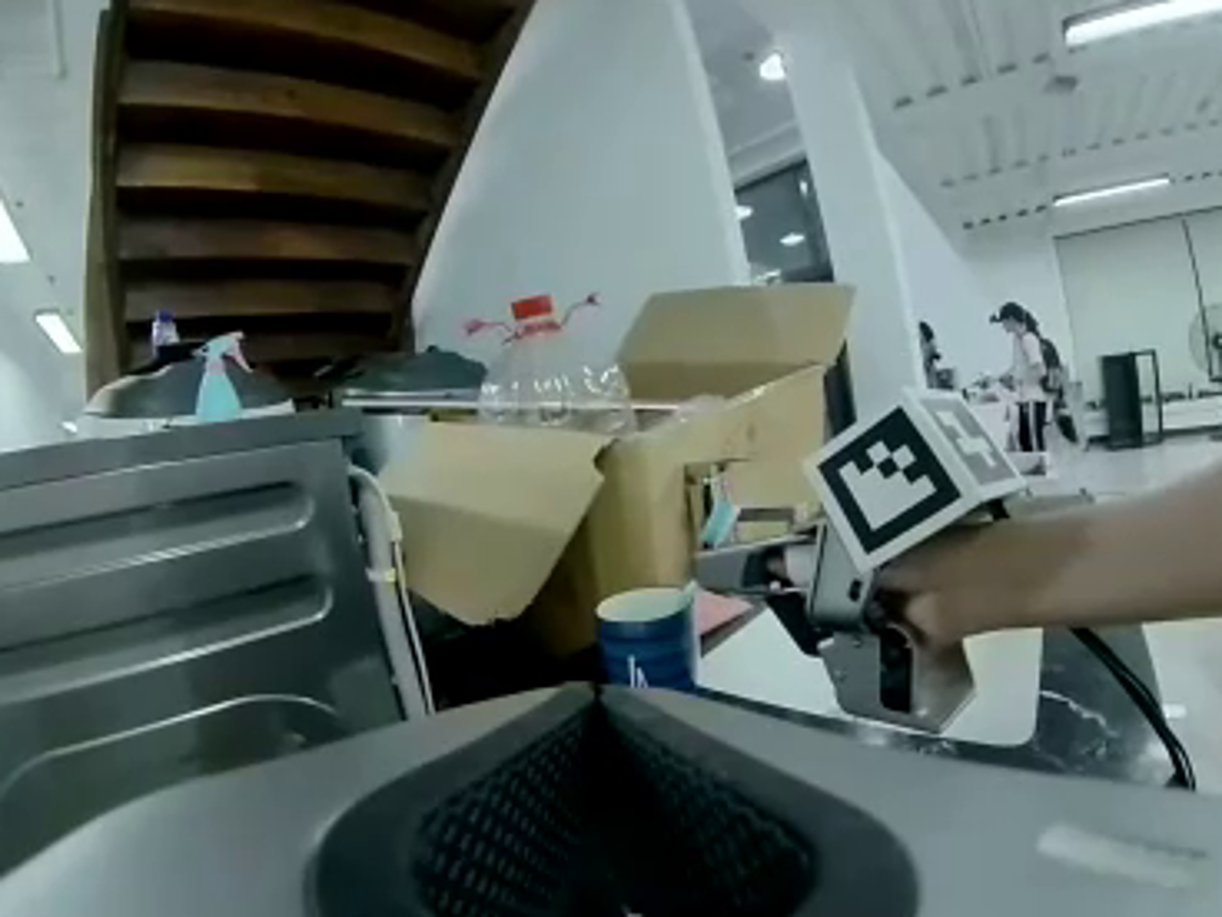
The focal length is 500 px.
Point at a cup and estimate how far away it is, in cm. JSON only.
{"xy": [642, 629], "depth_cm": 34.2}
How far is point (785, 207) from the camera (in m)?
5.07
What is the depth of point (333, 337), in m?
2.08
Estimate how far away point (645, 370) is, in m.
1.16
